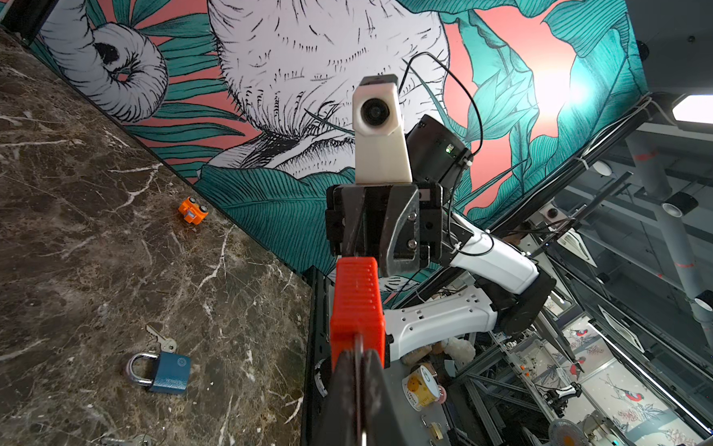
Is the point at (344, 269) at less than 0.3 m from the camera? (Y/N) Y
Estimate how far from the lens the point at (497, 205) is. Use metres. 0.754 m
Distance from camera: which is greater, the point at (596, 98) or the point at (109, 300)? The point at (596, 98)
